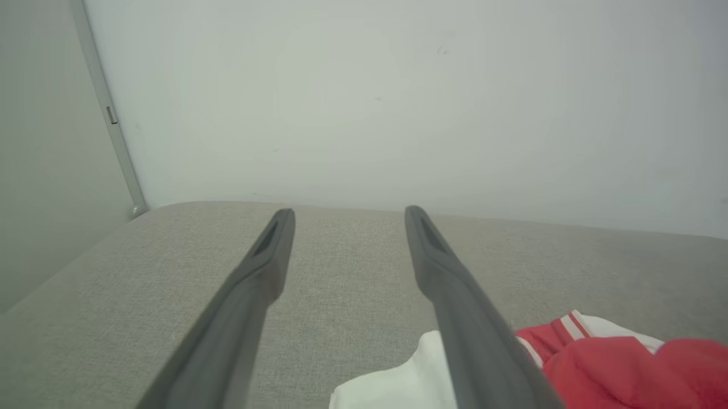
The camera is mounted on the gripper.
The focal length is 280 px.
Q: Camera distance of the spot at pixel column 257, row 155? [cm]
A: 60.6 cm.
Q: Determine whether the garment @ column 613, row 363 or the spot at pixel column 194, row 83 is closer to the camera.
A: The garment @ column 613, row 363.
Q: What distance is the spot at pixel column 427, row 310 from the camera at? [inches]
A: 10.6 in.
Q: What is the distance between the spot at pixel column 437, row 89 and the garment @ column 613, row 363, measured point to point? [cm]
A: 47.3 cm.
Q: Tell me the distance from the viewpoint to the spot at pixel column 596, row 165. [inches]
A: 22.7 in.
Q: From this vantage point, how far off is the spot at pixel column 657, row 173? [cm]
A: 57.8 cm.
